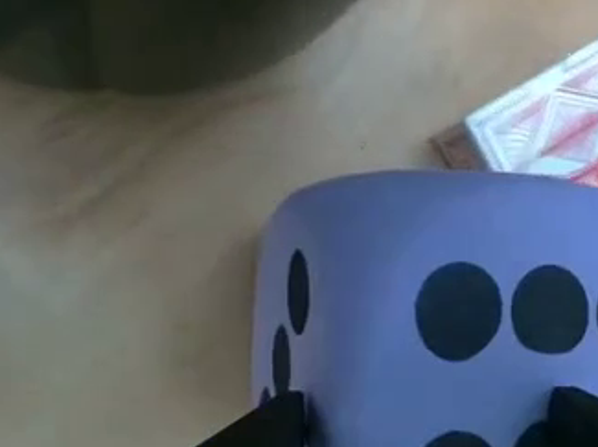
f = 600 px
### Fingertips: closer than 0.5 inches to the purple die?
no

